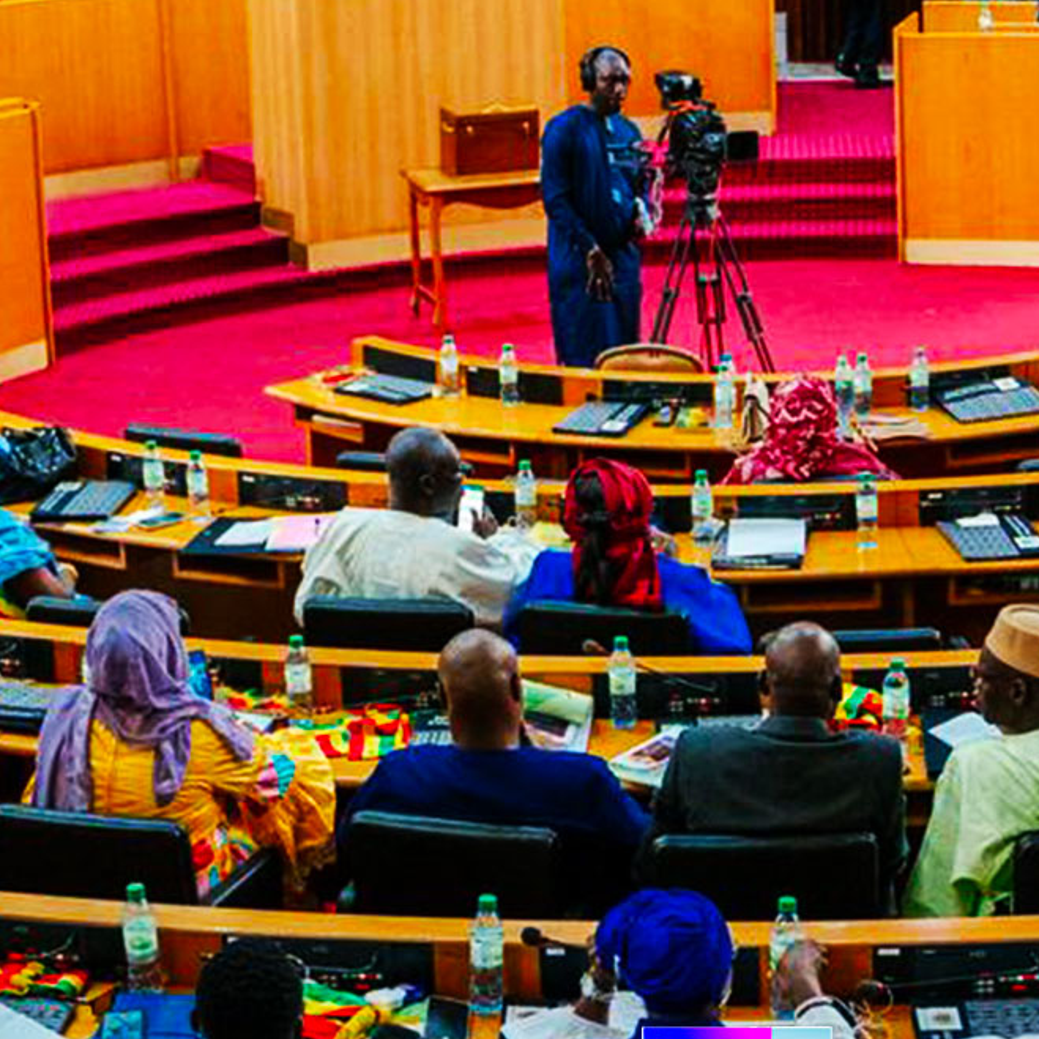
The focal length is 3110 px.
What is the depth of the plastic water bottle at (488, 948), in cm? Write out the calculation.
Opposite edges: (486, 893), (486, 1018)
Physical span: about 21.3 cm
Span in pixels = 1018 - 893 = 125 px
Depth = focal length * physical span / span in pixels = 3110 * 21.3 / 125 = 529.9 cm
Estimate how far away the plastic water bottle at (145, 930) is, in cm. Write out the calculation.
Opposite edges: (135, 882), (145, 992)
Physical span: about 19.5 cm
Span in pixels = sqrt((145 - 135)^2 + (992 - 882)^2) = 110 px
Depth = focal length * physical span / span in pixels = 3110 * 19.5 / 110 = 551.3 cm
